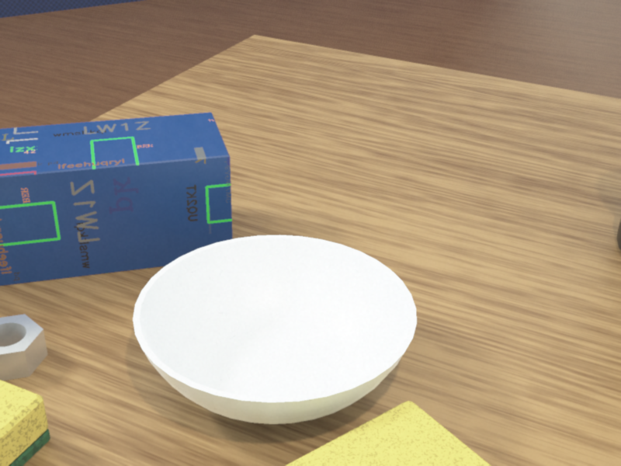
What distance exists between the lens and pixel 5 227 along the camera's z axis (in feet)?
1.561

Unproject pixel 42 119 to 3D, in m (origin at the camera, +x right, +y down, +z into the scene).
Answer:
(-0.773, -0.328, 2.393)

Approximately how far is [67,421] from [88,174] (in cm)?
14.5

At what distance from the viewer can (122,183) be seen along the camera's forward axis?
0.481 m

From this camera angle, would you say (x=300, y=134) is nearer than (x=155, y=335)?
No

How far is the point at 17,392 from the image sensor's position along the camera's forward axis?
1.231 ft

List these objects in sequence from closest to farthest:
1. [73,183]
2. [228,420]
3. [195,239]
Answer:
[228,420] < [73,183] < [195,239]

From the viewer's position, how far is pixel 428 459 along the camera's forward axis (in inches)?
13.44

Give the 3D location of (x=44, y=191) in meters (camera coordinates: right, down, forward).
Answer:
(-0.151, -0.024, 0.471)

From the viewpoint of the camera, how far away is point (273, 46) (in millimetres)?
897

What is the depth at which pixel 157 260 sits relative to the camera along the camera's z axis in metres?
0.513

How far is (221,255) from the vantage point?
460 mm

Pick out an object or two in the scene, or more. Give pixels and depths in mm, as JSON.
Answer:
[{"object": "bowl", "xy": [275, 326], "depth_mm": 458}]

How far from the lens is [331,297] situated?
460 mm

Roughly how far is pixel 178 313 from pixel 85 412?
6.9cm

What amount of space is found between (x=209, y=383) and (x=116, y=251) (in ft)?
0.413

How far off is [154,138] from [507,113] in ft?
1.194

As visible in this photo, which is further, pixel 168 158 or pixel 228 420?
pixel 168 158
